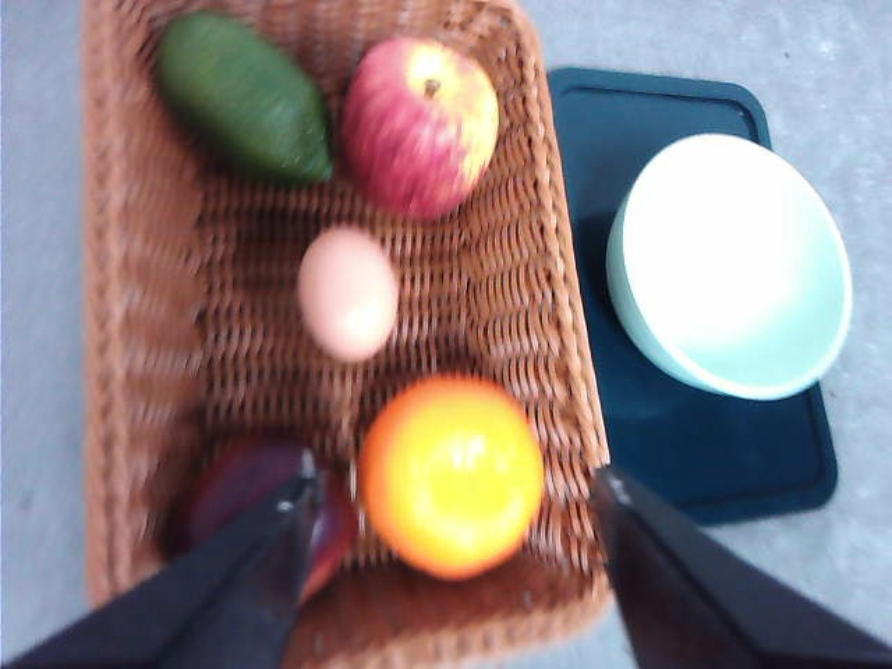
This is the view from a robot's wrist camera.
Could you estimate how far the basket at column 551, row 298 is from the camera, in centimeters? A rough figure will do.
That's 29 centimeters.

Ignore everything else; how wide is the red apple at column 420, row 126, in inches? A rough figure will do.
Just about 3 inches.

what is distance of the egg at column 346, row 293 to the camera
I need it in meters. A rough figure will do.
I'd estimate 0.27 meters.

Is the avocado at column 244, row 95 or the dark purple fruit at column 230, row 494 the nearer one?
That would be the dark purple fruit.

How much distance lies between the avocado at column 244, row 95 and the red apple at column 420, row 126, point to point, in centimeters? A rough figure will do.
roughly 7 centimeters

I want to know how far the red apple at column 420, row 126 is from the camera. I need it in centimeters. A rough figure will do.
The red apple at column 420, row 126 sits about 26 centimeters away.

